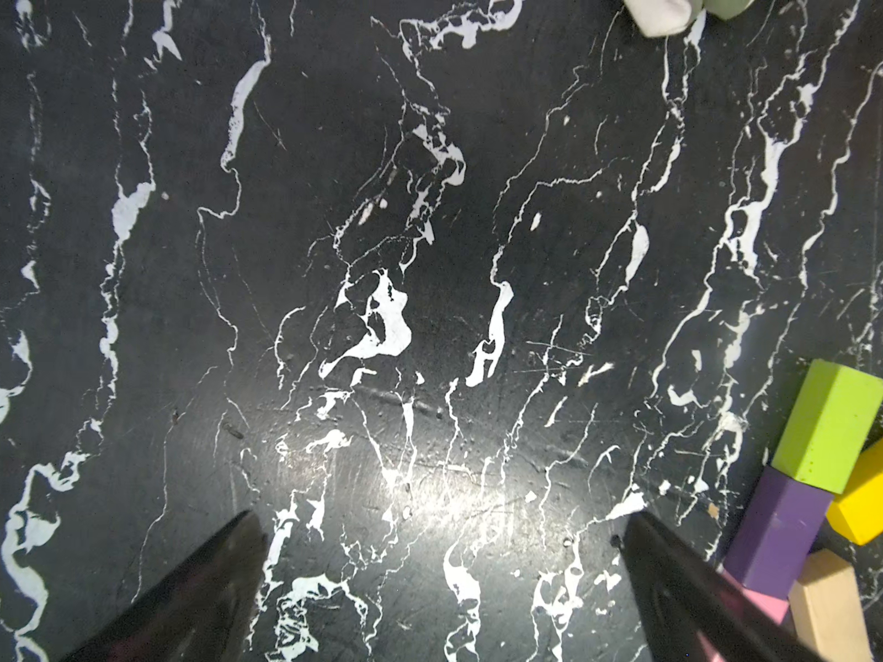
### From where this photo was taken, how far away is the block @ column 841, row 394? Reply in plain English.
The block @ column 841, row 394 sits 0.188 m from the camera.

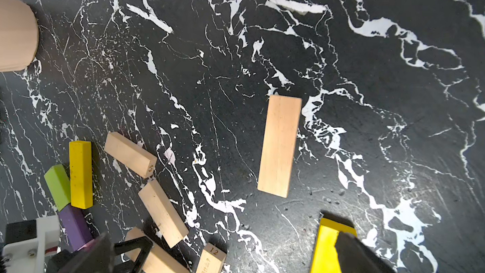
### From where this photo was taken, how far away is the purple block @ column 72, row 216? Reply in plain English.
The purple block @ column 72, row 216 sits 0.342 m from the camera.

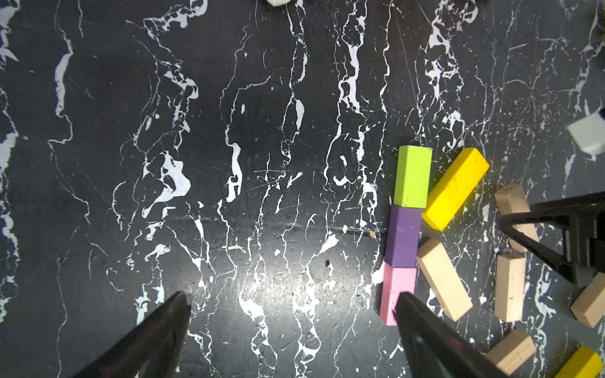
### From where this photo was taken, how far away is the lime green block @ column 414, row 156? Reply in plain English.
The lime green block @ column 414, row 156 sits 0.220 m from the camera.

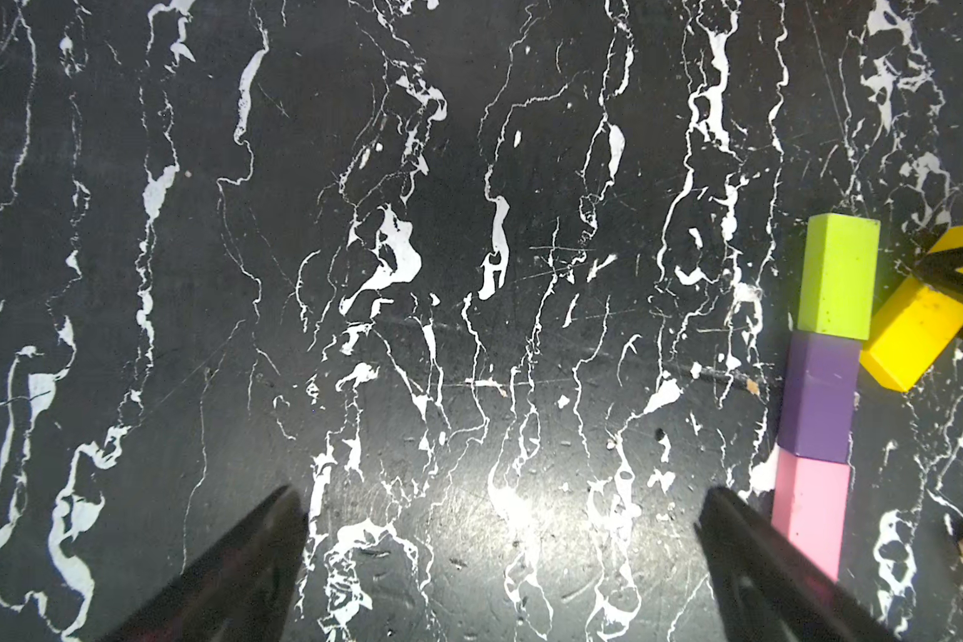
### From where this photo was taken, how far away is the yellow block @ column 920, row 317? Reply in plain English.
The yellow block @ column 920, row 317 sits 0.222 m from the camera.

